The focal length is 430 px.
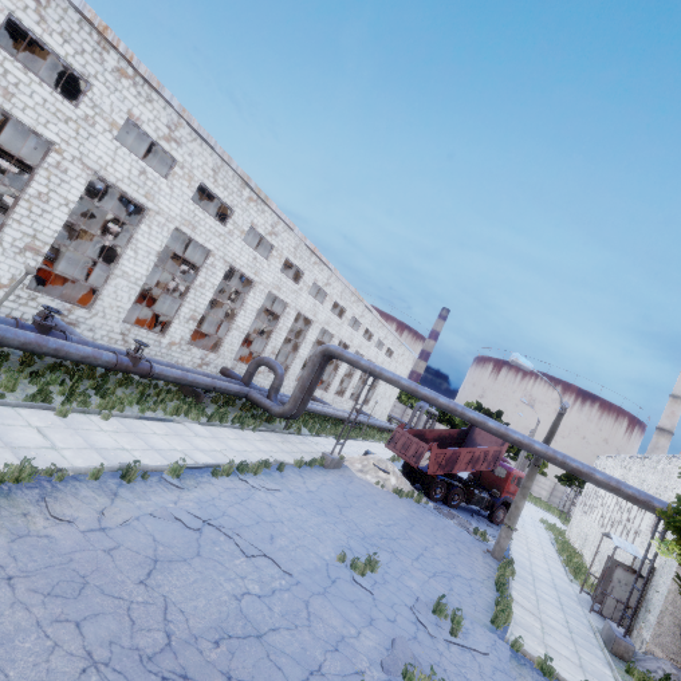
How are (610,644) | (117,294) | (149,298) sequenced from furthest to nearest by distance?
(149,298) → (117,294) → (610,644)

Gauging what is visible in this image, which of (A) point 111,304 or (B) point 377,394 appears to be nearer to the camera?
(A) point 111,304

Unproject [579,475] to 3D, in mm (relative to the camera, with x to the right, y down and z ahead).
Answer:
(9058, 5041, 16930)

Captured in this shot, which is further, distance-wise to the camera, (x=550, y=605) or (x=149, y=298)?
(x=149, y=298)

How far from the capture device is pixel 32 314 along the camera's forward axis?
16.2 m

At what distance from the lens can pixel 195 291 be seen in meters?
22.7

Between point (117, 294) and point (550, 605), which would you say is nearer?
point (550, 605)

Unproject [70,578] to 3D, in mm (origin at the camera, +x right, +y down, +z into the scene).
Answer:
(-3880, 3382, 6292)

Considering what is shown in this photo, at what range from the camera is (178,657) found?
5988 mm

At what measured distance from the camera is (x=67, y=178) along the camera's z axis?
15175 mm

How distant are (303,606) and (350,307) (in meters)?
32.0

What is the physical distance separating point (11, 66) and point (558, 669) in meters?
23.3

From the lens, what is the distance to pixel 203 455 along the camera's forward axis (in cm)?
1377

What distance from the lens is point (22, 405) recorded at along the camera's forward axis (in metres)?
10.6

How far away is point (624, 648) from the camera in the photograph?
600 inches

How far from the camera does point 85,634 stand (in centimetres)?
556

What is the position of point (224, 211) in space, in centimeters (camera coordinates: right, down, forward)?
(-829, -928, 2975)

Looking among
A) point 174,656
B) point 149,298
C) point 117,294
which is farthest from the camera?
point 149,298

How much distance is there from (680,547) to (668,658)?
7.84 metres

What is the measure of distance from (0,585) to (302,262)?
85.4ft

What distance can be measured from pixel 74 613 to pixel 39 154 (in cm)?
3306

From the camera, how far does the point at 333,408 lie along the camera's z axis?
36495mm

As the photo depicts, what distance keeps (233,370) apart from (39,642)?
23.6m
